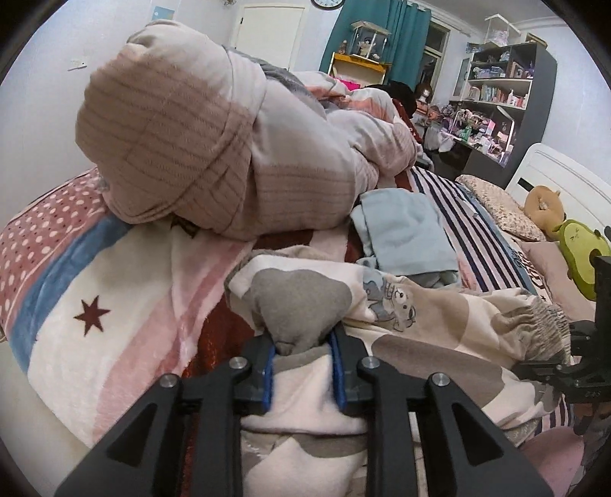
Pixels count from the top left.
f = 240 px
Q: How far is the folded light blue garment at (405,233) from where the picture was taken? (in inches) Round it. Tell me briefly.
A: Somewhere near 13 inches.
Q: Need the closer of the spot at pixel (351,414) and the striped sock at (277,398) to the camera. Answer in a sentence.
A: I can't see the striped sock here.
